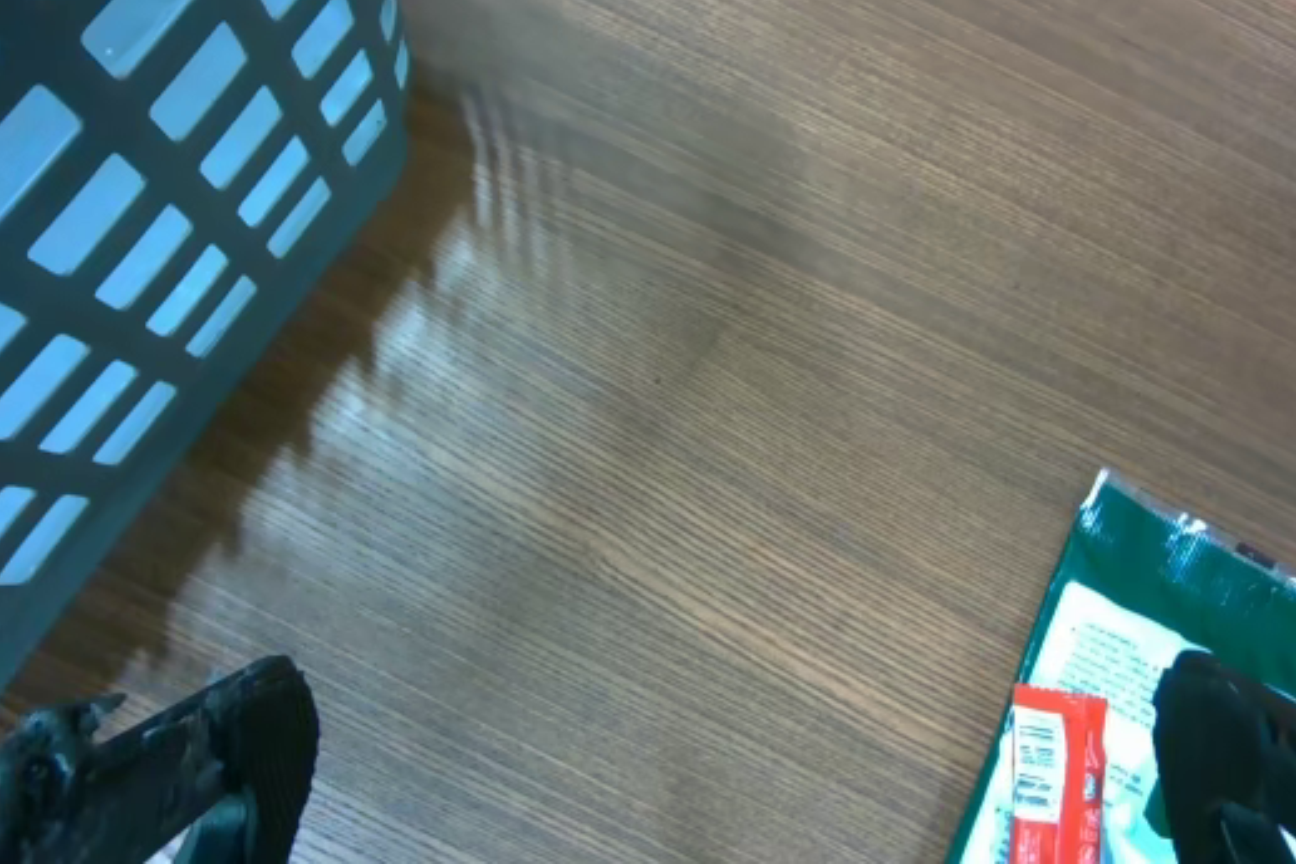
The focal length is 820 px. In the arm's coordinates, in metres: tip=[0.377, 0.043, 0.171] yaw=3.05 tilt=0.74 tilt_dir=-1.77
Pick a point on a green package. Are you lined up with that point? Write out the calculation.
Green package: at (1166, 588)
Where the gripper would land, going straight down: (676, 667)
Error right in the image ≈ 0.175 m
Error up in the image ≈ 0.029 m
Image right, in the arm's axes = (cos(yaw), sin(yaw)) = (cos(3.05), sin(3.05)) = (-0.996, 0.091)
Image up, in the arm's axes = (-sin(yaw), cos(yaw)) = (-0.091, -0.996)
Move = error right × image right + error up × image up = 0.175 × (-0.996, 0.091) + 0.029 × (-0.091, -0.996) = (-0.177, -0.013) m
Target = tip + move = (0.377, 0.043) + (-0.177, -0.013) = (0.200, 0.030) m
Length of the move = √((-0.177)² + (-0.013)²) = 0.177 m
Lined up (within 0.02 m)? 0.177 ≥ 0.02, so no
